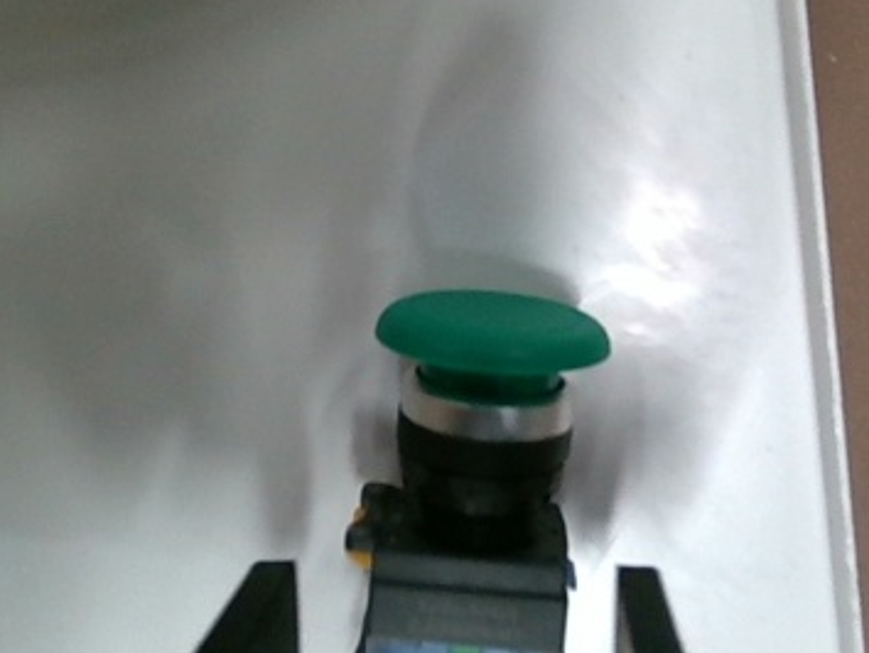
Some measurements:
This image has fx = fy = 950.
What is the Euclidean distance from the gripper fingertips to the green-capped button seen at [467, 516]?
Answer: Close to 2.1 centimeters.
